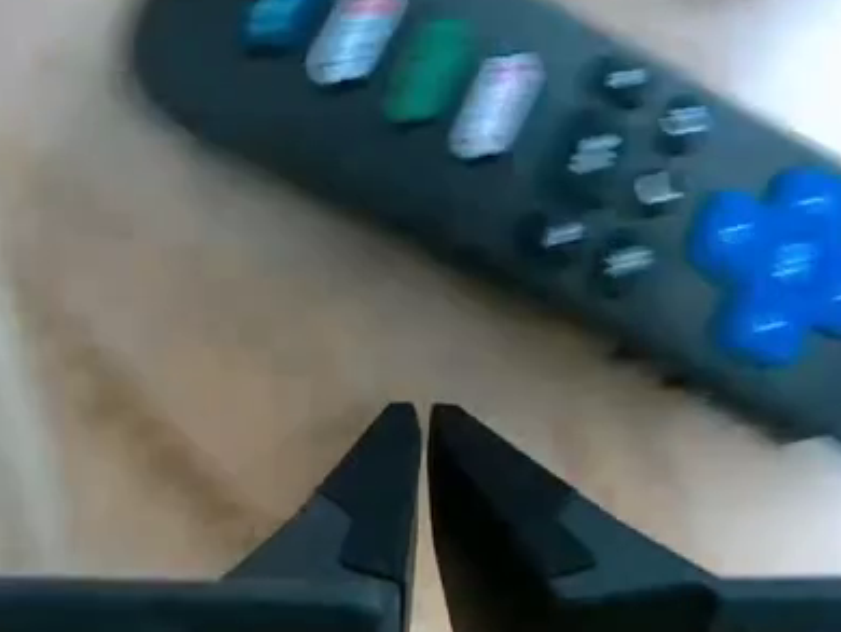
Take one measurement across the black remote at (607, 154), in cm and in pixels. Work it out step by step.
True size: about 4.1 cm
Edge pixels: (535, 294), (657, 58)
Size in pixels = sqrt((657 - 535)^2 + (294 - 58)^2) = 266 px
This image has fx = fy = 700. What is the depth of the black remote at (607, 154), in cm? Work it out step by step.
Depth = focal length * true size / size in pixels = 700 * 4.1 / 266 = 10.8 cm
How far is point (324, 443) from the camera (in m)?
0.113
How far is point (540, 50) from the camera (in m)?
0.104
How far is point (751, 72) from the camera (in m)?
0.122
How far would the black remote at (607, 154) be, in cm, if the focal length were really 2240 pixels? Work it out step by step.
Depth = focal length * true size / size in pixels = 2240 * 4.1 / 266 = 34.5 cm
